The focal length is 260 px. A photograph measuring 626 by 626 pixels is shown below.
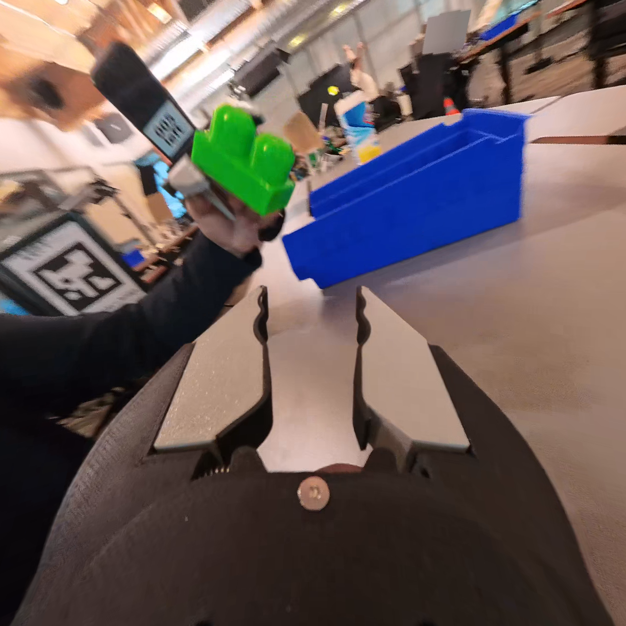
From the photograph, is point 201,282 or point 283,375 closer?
point 283,375

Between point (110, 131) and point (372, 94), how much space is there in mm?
4580

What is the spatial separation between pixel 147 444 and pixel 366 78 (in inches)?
219.93

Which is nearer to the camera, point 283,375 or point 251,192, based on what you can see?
point 251,192

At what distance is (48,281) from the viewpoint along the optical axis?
718mm

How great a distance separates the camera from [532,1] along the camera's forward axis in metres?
4.201

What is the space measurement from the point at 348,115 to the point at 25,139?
526.3 cm

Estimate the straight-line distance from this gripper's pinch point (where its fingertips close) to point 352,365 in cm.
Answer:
12.8

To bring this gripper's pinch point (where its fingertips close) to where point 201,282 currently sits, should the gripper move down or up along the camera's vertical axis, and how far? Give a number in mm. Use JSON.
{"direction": "up", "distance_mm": 27}

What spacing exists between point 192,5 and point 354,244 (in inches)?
188.25

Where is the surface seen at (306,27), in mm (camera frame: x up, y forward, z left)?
(5259, 4833, 117)

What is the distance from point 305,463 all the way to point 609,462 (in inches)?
6.76

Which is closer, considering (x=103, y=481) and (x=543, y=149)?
(x=103, y=481)

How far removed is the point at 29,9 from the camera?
2.784 meters

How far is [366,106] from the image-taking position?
0.765 meters

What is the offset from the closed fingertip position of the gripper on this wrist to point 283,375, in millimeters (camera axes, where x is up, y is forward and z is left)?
(-84, 143, 33)

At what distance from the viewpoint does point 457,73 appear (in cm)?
352.0

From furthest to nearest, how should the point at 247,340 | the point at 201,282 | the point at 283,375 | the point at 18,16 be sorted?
the point at 18,16, the point at 201,282, the point at 283,375, the point at 247,340

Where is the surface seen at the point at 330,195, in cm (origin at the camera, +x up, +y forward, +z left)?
(22.6, 50.4, -3.4)

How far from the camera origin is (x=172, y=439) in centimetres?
6.2

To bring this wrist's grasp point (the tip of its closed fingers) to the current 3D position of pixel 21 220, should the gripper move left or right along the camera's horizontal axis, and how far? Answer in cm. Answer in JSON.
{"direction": "left", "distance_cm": 386.7}

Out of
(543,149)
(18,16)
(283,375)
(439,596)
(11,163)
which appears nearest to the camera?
(439,596)

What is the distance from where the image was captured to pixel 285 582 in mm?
40

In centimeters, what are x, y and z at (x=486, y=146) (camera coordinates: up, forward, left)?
(16.2, 25.6, -16.9)

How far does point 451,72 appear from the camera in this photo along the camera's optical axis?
353.7 cm

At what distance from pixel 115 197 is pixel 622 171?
237.2 centimetres

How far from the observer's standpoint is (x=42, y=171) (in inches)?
144.20
